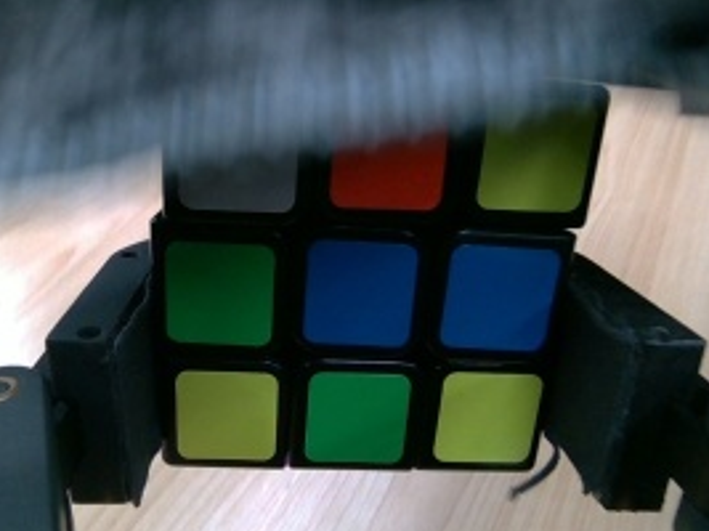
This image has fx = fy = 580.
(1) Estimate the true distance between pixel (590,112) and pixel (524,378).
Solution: 0.039 m
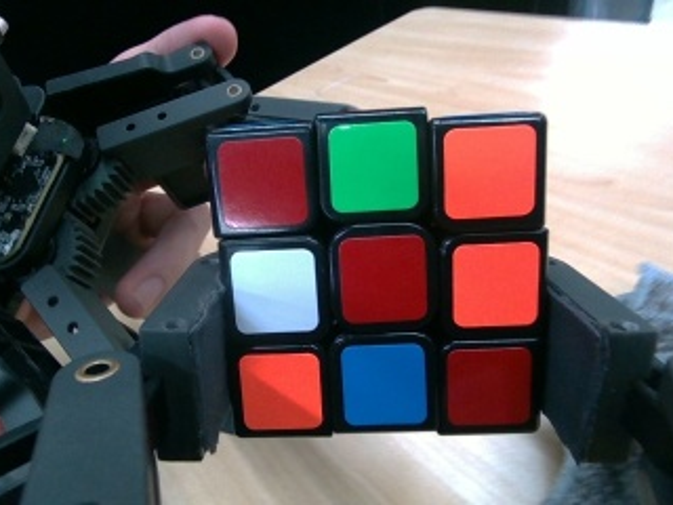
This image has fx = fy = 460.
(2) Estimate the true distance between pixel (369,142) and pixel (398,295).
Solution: 0.026 m
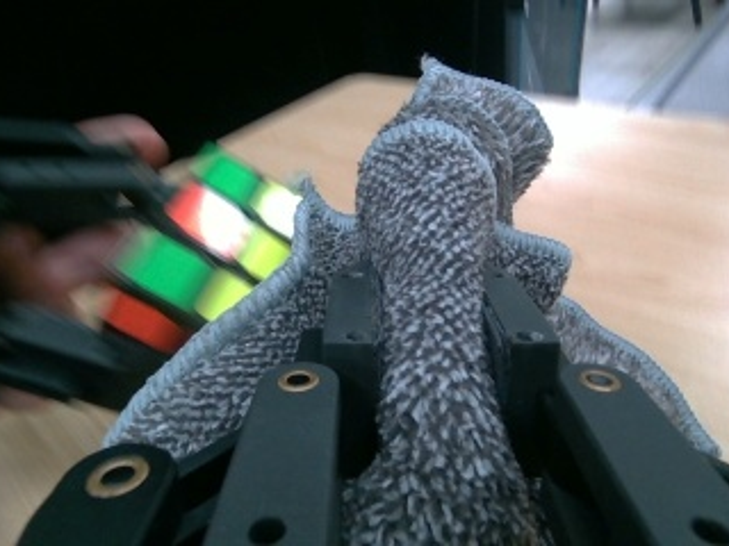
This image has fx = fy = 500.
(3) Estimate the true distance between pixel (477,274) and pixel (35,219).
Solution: 0.157 m
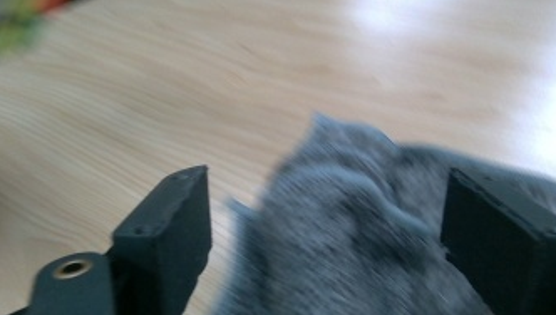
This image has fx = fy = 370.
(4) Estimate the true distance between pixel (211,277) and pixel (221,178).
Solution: 0.065 m
